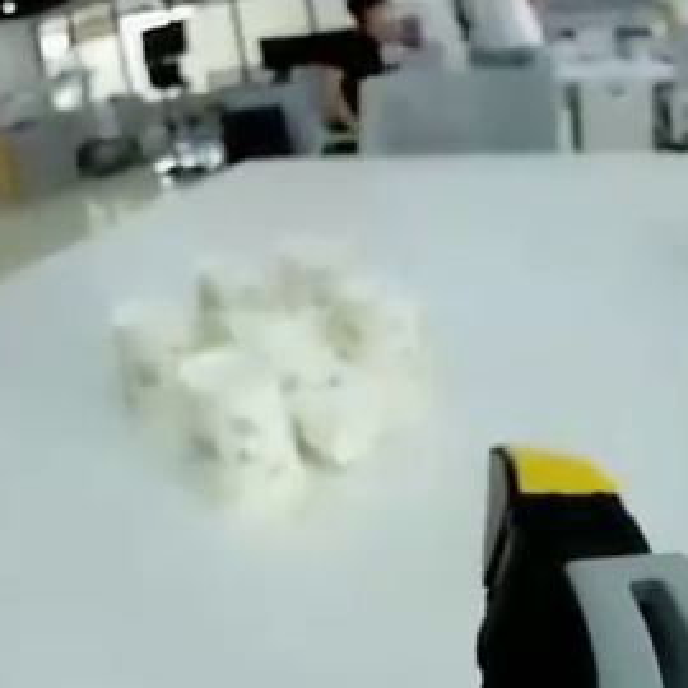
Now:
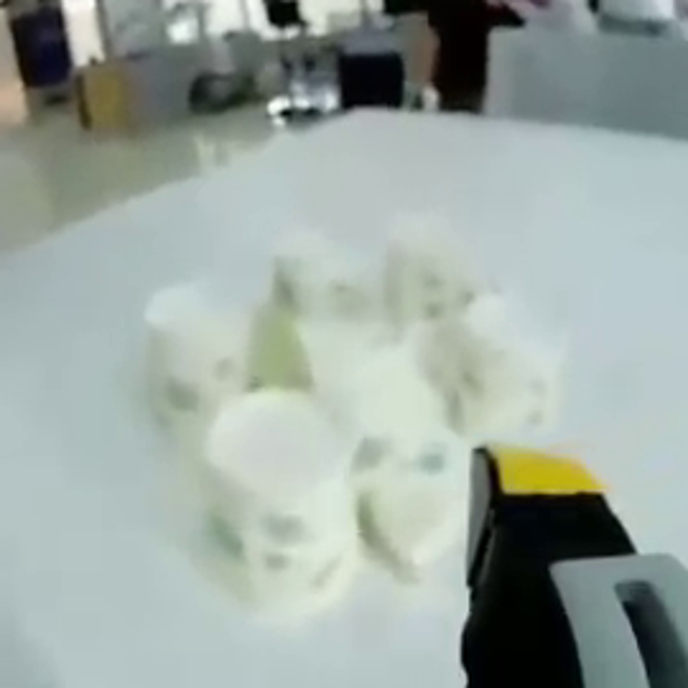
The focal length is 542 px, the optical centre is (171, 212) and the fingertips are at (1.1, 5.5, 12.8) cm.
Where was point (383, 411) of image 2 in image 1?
[294, 357]
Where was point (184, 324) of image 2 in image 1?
[145, 322]
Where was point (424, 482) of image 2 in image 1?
[330, 397]
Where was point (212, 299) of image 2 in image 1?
[160, 305]
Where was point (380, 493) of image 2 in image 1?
[303, 411]
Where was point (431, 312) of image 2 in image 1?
[319, 300]
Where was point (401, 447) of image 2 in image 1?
[310, 377]
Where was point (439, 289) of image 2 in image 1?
[325, 287]
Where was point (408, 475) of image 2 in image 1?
[319, 394]
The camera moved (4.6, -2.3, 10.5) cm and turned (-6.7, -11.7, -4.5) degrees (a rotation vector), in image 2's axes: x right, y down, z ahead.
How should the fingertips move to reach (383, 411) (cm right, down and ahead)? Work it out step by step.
Match in image 1: (294, 357)
Lens distortion: too large to triangulate
Depth by eye ~ 20.5 cm
Right of the camera ~ 8.9 cm
Down from the camera ~ 8.4 cm
Offset = (right, down, depth) - fingertips = (8.9, 8.4, 20.5) - (1.1, 5.5, 12.8) = (7.8, 2.9, 7.7) cm
Would the fingertips close on that exact spot? no
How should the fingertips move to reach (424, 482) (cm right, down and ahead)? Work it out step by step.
Match in image 1: (330, 397)
Lens distortion: too large to triangulate
Depth by eye ~ 17.4 cm
Right of the camera ~ 9.8 cm
Down from the camera ~ 10.5 cm
Offset = (right, down, depth) - fingertips = (9.8, 10.5, 17.4) - (1.1, 5.5, 12.8) = (8.7, 5.0, 4.6) cm
Would the fingertips close on that exact spot? no
